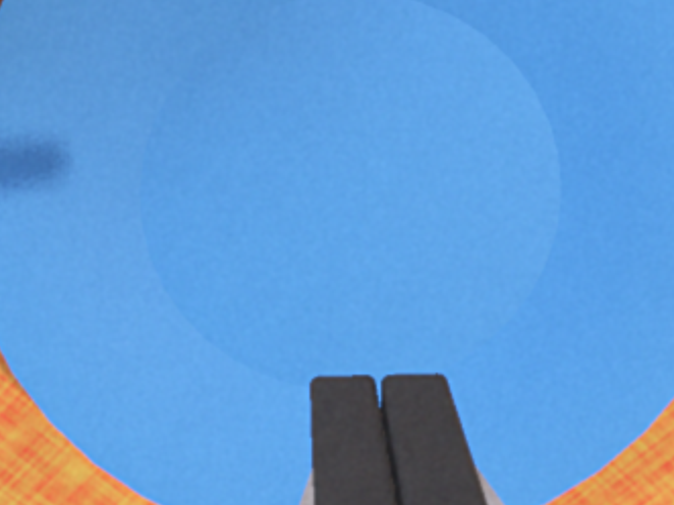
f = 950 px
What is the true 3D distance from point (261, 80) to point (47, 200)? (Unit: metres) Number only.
0.061
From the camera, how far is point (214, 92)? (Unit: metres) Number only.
0.235
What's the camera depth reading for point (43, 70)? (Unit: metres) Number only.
0.220
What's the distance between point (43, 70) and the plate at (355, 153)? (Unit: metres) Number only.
0.078
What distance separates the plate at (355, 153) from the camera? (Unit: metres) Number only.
0.242
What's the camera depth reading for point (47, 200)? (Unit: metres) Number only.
0.235
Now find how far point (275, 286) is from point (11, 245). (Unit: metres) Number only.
0.069
